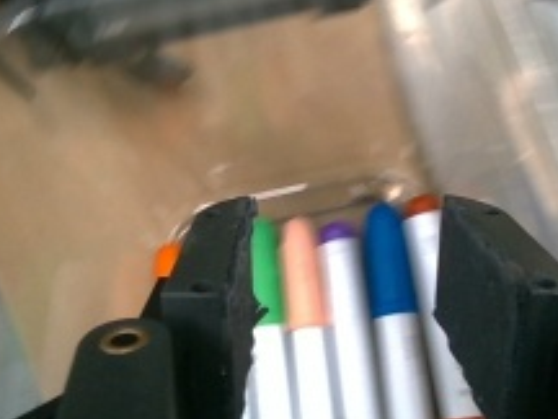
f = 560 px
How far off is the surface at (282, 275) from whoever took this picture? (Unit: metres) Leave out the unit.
0.23
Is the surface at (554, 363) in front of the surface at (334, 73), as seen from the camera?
Yes.
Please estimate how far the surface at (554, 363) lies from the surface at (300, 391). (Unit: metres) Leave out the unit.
0.15
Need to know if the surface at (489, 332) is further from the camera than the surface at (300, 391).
No.
